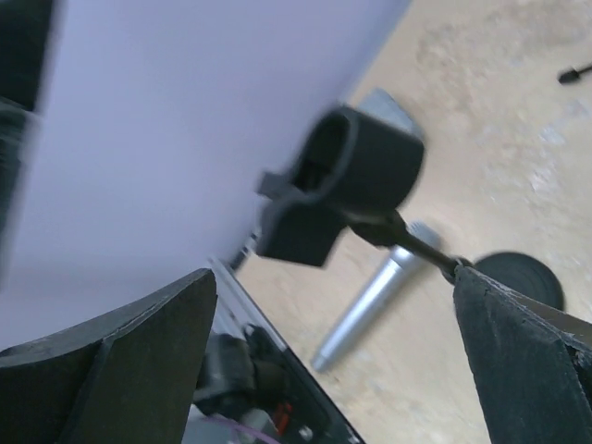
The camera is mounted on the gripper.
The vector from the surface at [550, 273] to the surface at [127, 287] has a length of 645 mm.
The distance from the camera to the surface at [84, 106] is 565 mm.
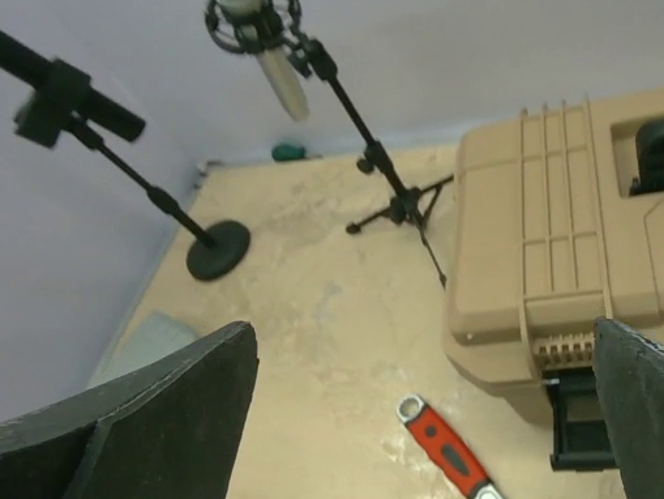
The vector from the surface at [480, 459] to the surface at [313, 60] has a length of 416 mm.
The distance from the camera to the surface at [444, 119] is 824 mm.
